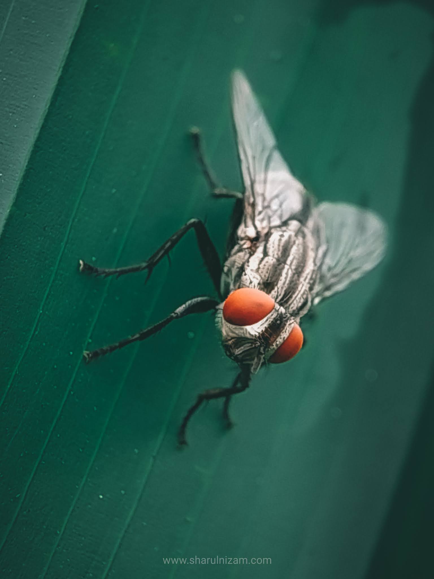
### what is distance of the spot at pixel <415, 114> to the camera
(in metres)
about 0.046m

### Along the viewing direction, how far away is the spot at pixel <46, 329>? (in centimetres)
about 3.6cm

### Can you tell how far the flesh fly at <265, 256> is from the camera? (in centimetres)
about 3.7cm

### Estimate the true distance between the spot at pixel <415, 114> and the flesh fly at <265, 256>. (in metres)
about 0.014m

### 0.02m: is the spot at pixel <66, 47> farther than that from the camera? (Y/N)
Y

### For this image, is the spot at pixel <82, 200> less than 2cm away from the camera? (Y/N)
N

